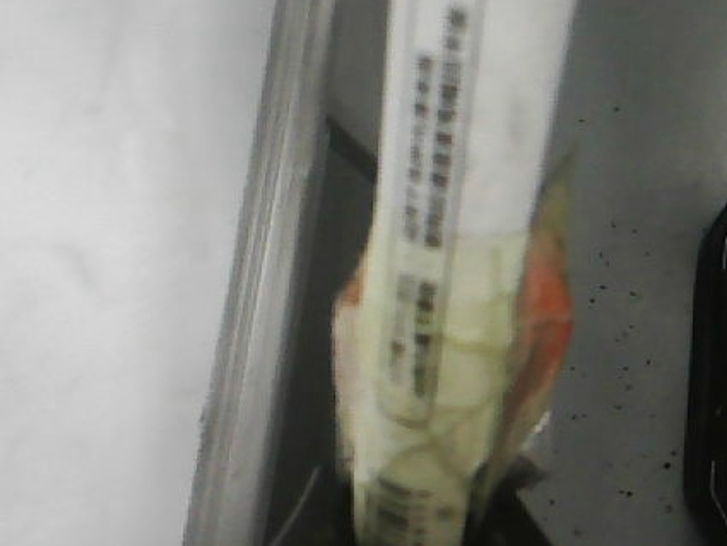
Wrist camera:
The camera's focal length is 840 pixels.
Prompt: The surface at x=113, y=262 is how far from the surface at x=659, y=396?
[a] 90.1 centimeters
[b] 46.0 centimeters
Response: [a] 90.1 centimeters

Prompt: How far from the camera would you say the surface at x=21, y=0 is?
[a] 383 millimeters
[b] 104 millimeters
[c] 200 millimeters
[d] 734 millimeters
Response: [c] 200 millimeters

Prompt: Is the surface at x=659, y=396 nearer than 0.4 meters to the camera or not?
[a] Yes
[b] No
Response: [b] No

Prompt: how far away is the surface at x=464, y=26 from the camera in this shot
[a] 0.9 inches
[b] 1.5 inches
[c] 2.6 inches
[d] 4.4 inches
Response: [c] 2.6 inches

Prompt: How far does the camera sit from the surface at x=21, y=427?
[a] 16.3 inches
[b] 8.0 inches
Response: [b] 8.0 inches

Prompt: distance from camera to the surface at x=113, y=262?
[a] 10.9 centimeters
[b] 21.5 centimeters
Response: [b] 21.5 centimeters

